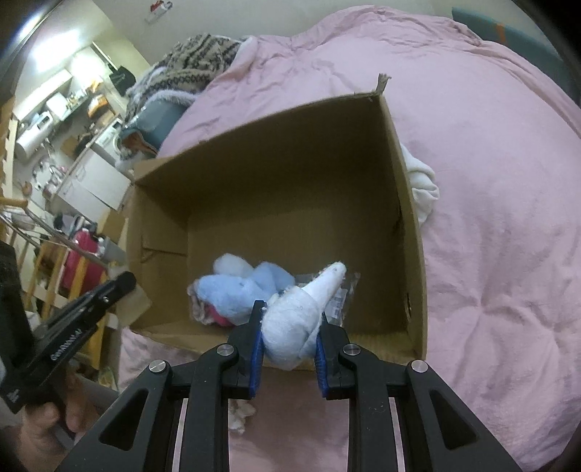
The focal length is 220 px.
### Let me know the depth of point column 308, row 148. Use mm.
196

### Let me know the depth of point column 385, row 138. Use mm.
146

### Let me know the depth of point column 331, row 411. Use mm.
164

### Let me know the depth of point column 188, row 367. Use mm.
71

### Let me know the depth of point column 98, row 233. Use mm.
1536

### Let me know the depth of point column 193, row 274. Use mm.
293

